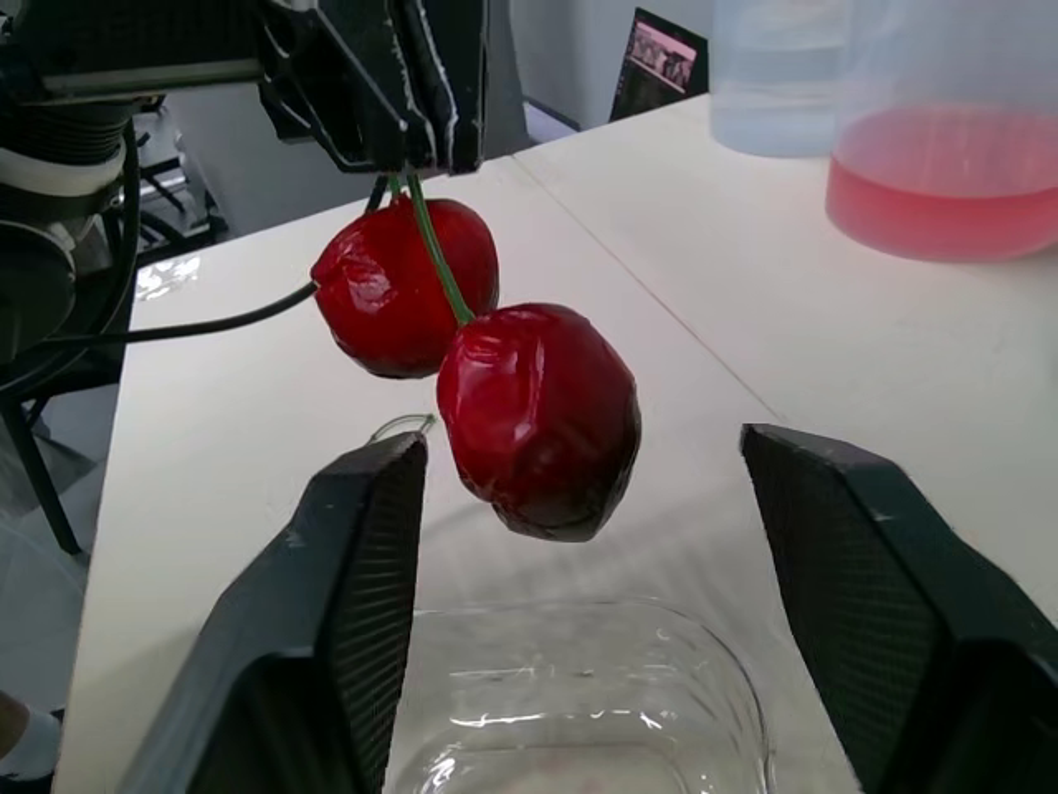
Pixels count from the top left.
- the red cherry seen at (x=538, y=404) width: 2.7 cm
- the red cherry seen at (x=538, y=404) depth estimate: 8.2 cm
